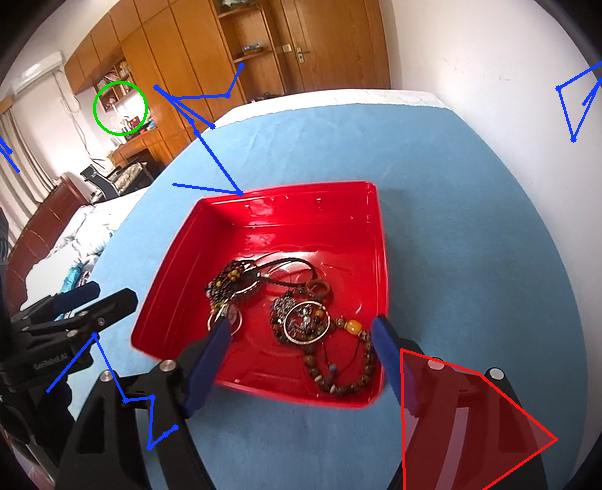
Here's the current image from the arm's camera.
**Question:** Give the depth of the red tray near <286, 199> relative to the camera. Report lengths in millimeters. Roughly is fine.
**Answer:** 275 mm

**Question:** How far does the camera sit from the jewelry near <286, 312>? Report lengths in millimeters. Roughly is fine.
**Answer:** 221 mm

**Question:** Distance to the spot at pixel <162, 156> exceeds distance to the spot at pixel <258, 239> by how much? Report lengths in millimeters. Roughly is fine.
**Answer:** 1792 mm

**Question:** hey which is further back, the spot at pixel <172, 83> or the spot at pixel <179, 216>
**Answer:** the spot at pixel <172, 83>

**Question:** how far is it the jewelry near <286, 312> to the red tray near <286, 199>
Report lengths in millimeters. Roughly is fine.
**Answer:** 135 mm

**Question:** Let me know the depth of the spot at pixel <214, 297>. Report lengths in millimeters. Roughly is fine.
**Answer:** 237 mm

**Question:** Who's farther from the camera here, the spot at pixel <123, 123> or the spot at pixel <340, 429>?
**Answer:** the spot at pixel <123, 123>

